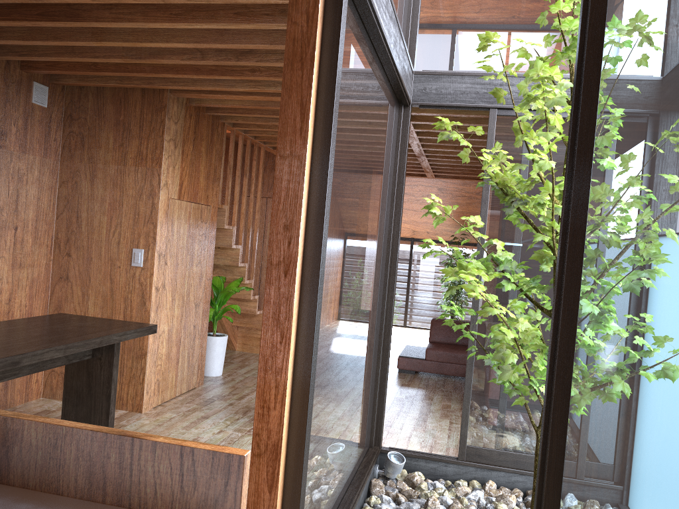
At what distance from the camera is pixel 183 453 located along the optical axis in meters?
1.06

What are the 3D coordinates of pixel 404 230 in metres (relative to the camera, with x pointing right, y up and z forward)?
(0.95, 0.46, 10.01)

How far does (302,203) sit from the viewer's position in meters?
1.82

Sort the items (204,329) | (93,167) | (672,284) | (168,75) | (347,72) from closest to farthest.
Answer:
1. (672,284)
2. (347,72)
3. (168,75)
4. (93,167)
5. (204,329)

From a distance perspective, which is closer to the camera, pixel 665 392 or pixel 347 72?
pixel 665 392

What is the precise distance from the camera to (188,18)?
108 inches

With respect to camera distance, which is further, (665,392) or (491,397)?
(491,397)

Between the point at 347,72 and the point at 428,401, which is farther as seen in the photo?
the point at 428,401

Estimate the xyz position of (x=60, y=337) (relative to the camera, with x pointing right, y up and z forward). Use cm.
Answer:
(-151, -41, 308)

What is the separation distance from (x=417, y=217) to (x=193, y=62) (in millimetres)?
6550

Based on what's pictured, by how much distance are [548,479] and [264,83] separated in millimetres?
3014

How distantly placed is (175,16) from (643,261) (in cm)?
229

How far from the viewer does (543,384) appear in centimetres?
258

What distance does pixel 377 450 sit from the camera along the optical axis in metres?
3.81

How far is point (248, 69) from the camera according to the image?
3.57m

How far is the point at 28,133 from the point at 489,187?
123 inches

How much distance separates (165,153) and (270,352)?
2.79 metres

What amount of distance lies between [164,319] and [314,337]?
2.84m

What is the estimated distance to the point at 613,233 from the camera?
167 cm

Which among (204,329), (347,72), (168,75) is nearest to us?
(347,72)

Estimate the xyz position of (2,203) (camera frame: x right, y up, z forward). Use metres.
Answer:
(-2.27, 0.36, 3.84)

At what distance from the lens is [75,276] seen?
14.1 feet

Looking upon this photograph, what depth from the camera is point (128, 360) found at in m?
4.23
